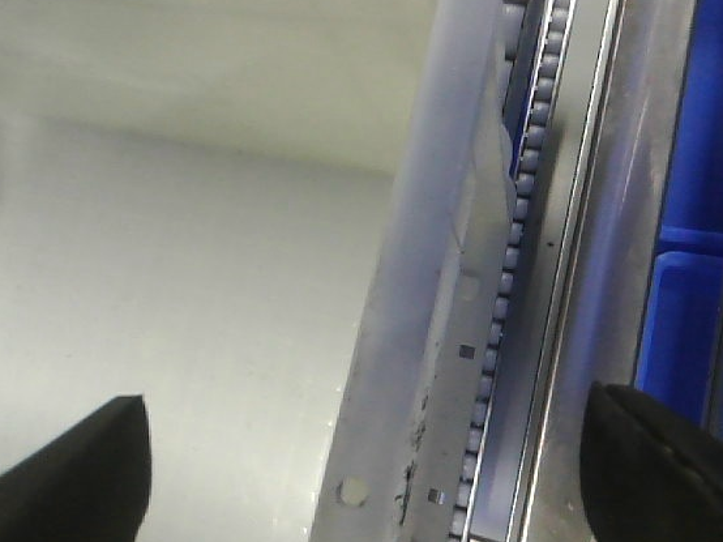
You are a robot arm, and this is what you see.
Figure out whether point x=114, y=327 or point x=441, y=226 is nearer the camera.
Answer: point x=441, y=226
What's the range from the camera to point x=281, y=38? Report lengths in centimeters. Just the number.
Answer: 23.4
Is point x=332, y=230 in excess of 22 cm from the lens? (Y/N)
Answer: Y
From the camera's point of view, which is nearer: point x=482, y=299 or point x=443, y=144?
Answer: point x=443, y=144
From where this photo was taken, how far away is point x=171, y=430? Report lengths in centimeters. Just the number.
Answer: 38.3
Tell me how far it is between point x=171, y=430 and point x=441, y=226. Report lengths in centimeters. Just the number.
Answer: 29.2
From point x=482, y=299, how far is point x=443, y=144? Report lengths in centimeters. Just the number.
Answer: 21.7
